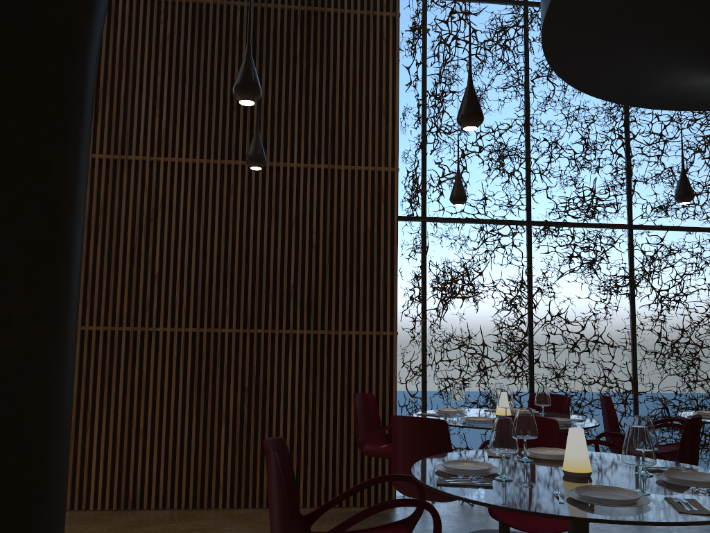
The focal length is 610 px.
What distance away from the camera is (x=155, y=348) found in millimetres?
6772

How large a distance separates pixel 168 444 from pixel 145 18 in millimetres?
4866

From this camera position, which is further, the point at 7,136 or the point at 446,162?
the point at 446,162

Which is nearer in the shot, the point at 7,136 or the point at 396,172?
the point at 7,136

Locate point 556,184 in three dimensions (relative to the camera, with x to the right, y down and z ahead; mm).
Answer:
(2472, -1211, 7544)

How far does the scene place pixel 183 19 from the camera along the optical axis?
7136mm

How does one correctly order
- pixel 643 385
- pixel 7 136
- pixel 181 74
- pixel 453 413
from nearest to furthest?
pixel 7 136, pixel 453 413, pixel 181 74, pixel 643 385

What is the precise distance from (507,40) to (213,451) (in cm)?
600

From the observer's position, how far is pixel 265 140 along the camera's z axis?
7139mm

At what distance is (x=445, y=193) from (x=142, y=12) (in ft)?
13.6

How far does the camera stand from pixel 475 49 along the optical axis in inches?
314

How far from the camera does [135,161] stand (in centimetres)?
696

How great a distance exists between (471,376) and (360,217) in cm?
237

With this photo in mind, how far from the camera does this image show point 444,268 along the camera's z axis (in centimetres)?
739

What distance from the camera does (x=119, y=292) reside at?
6.74 metres

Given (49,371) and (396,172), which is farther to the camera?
(396,172)

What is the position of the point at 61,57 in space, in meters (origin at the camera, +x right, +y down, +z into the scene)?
(-0.70, -0.54, 1.47)

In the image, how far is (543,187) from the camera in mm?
7881

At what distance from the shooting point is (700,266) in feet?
26.2

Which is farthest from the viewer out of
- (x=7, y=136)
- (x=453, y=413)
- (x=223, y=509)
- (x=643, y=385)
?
(x=643, y=385)

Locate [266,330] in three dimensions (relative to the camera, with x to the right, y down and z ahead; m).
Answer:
(-0.99, 0.52, 6.87)

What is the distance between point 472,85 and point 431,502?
4.73 m

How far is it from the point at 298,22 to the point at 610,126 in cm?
423
